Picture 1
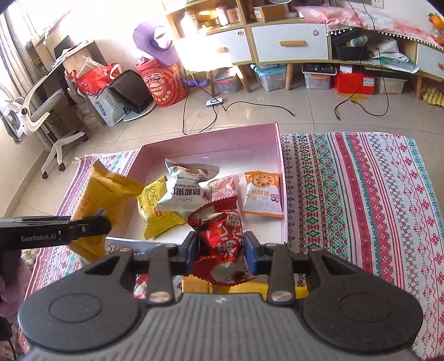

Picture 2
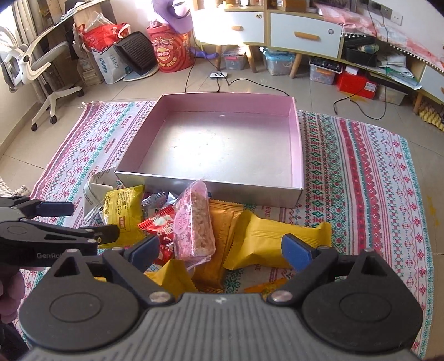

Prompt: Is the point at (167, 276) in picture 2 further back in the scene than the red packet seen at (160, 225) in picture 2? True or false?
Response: False

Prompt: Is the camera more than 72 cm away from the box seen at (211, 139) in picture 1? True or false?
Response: False

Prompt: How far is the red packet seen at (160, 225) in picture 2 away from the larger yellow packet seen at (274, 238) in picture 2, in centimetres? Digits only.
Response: 12.3

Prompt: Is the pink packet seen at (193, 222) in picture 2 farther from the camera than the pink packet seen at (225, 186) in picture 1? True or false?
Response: False

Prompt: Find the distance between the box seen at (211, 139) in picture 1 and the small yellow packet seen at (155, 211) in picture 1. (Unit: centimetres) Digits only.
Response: 15.2

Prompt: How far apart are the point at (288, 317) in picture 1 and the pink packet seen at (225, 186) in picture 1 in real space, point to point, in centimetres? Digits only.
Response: 23.0

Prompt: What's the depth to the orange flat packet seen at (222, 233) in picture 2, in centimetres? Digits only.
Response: 21.5

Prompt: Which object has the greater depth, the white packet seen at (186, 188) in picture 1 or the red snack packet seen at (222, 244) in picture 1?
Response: white packet

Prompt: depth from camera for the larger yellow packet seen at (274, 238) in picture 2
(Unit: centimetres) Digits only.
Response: 19.7

